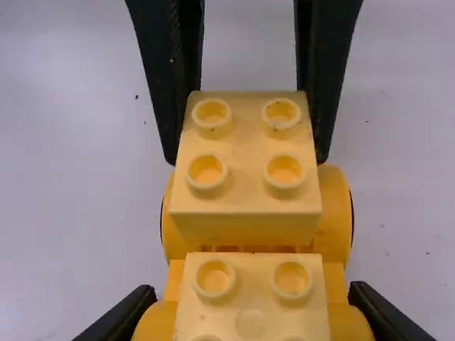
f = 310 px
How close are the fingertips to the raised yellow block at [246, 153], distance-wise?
5.0 centimeters
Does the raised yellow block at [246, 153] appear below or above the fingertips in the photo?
above
